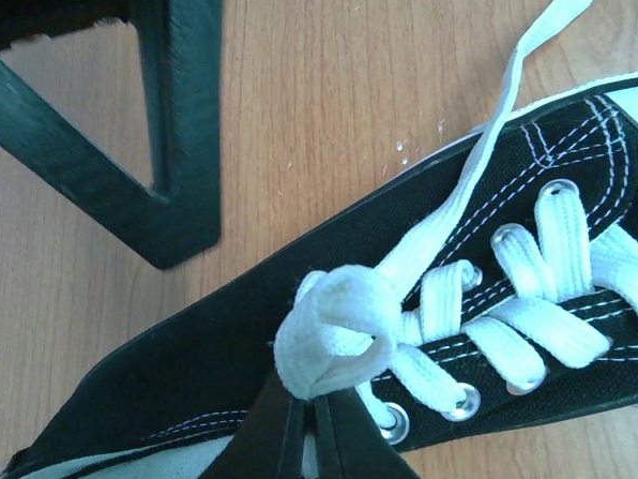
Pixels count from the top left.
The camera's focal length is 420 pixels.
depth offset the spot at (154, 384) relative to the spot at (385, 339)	7.1 cm.
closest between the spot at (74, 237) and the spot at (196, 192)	The spot at (196, 192).
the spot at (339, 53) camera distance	17.9 cm.
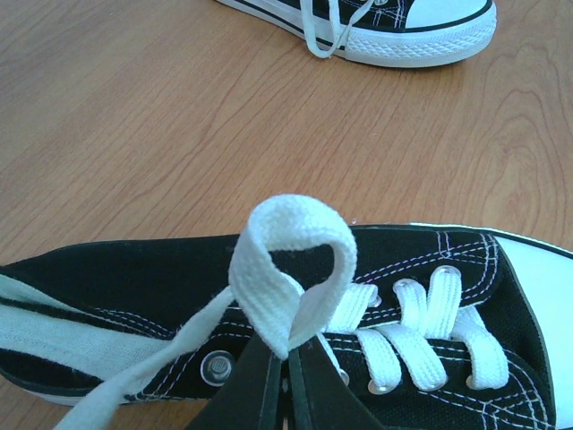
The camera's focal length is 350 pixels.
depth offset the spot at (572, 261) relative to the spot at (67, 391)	2.3 cm.
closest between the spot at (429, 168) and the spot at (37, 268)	The spot at (37, 268).
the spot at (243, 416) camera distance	5.3 cm.
